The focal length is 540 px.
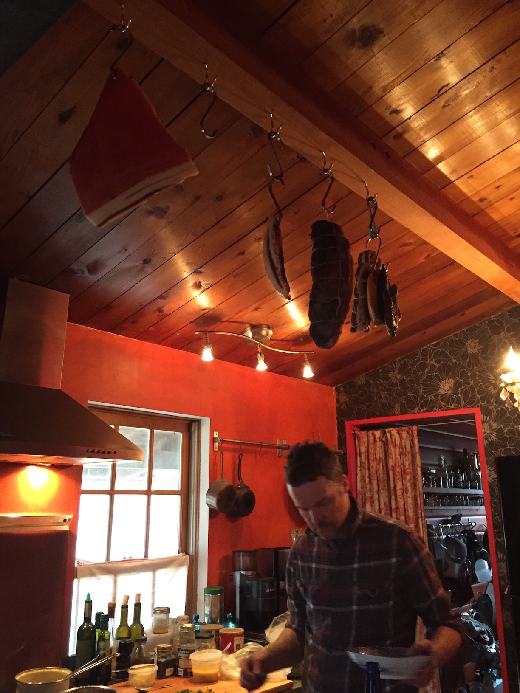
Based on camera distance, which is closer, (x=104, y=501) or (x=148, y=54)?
(x=148, y=54)

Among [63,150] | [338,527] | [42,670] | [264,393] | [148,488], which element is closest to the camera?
[338,527]

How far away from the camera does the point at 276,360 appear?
4.16 m

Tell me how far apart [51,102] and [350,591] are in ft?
6.23

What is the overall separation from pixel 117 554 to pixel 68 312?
148 cm

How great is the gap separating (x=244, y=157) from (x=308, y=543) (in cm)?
154

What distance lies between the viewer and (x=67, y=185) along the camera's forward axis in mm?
2158

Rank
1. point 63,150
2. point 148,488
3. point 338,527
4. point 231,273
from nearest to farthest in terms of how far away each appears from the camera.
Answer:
point 338,527
point 63,150
point 231,273
point 148,488

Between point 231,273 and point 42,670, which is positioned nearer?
point 42,670

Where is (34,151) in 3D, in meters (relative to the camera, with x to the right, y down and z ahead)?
(-0.85, -0.74, 2.03)

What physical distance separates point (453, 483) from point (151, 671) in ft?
14.3

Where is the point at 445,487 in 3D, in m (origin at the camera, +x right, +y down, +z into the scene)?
(1.95, 1.49, 5.66)

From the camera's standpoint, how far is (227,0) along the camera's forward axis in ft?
5.59

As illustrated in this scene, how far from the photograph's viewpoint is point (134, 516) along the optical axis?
3.38m

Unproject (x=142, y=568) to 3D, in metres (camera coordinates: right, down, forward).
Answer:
(-0.71, 1.34, 3.25)

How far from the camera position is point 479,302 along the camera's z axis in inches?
159

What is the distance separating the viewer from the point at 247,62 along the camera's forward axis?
1647 mm

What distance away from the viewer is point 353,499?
1.78m

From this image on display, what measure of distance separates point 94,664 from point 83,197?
6.92 ft

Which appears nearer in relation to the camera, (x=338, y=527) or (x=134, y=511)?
(x=338, y=527)

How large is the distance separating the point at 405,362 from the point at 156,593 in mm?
2717

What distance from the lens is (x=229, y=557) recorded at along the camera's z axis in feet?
11.9

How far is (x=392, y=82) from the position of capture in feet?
6.87
